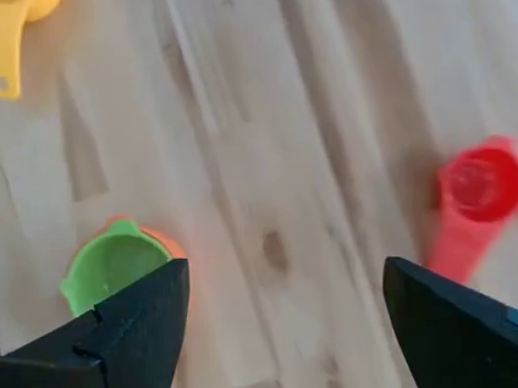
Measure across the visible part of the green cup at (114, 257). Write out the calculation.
Real span ≈ 7.2 cm
Edge pixels: (61, 290), (149, 236)
Apparent span = √((149 - 61)² + (290 - 236)²) = 103 px
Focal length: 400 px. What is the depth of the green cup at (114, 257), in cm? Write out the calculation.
Depth = focal length × real span / apparent span = 400 × 7.2 / 103 = 28.0 cm
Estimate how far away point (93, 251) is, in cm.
28.3
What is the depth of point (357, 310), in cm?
32.5
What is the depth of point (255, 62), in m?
0.33
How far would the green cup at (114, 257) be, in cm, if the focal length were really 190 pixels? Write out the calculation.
Depth = focal length × real span / apparent span = 190 × 7.2 / 103 = 13.3 cm
